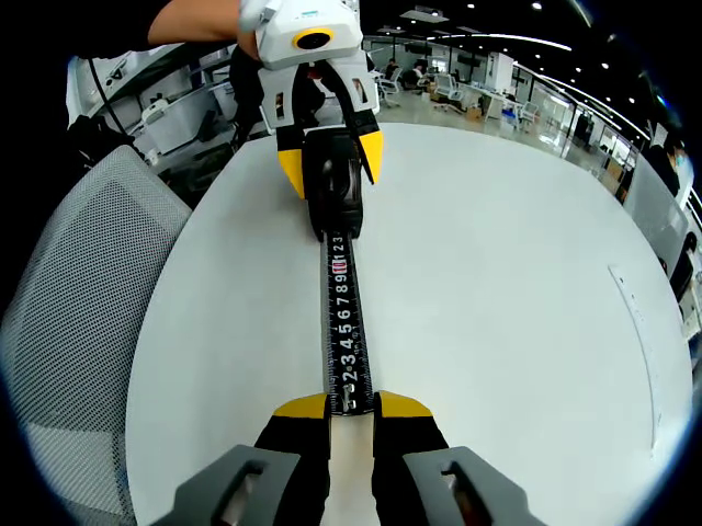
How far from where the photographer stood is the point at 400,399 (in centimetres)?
9.3

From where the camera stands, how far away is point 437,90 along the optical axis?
2.985 meters

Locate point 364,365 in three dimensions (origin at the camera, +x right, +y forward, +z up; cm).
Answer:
(0.6, 12.0, -4.7)

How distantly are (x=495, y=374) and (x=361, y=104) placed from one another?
0.747 feet

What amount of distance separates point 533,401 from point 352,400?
5.12 inches

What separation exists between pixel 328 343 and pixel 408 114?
12.121 ft

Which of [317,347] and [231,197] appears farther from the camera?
[231,197]

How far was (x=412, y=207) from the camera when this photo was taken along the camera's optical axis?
8.83 inches

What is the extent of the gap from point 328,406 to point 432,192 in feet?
0.776

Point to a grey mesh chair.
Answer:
[77, 308]

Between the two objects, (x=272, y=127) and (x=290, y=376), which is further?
(x=272, y=127)

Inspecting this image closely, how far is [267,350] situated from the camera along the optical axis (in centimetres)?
14.6

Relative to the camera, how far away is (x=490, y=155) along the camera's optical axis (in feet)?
1.070

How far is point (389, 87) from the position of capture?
3378 mm

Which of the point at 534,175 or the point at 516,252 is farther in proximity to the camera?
the point at 534,175

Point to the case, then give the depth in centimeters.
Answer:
[333, 181], 17.2 centimeters

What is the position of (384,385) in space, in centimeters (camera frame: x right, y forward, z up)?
(1.9, 13.1, -6.5)

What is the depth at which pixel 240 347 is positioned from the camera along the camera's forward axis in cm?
14.7

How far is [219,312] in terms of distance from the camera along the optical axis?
0.164 meters

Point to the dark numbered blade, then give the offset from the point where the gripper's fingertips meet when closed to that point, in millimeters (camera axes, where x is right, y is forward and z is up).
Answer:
(342, 329), offset (-10, 9, 32)
